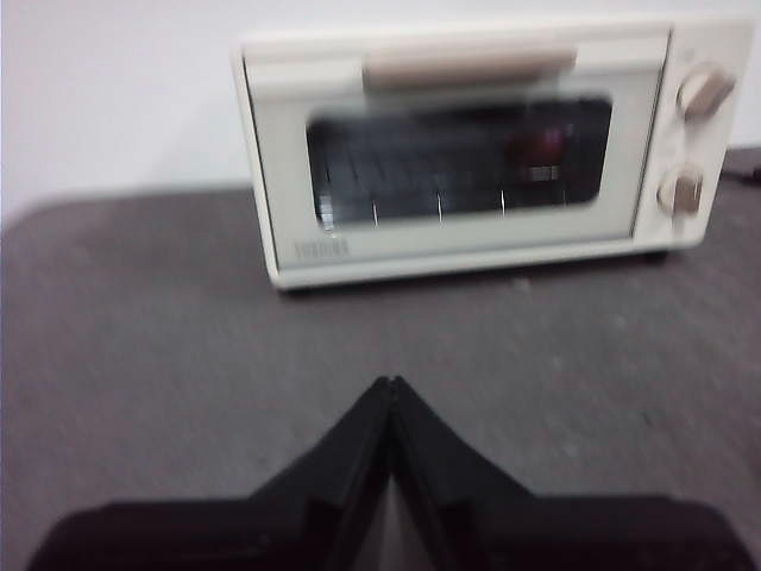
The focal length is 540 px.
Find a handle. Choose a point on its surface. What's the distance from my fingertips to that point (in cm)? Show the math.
Where the fingertips would meet: at (394, 415), depth ~ 12.3 cm
Handle: at (387, 71), depth ~ 34.2 cm
Ahead = object depth - fingertip depth = 34.2 - 12.3 = 21.9 cm
Right of the fingertips ~ -0.3 cm
Down from the fingertips ~ -16.5 cm
Straight-line distance = sqrt(ahead**2 + right**2 + down**2) = sqrt(21.9**2 + (-0.3)**2 + (-16.5)**2) = 27.4 cm
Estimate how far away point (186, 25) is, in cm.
65.7
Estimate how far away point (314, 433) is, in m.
0.32
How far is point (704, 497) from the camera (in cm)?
27.0
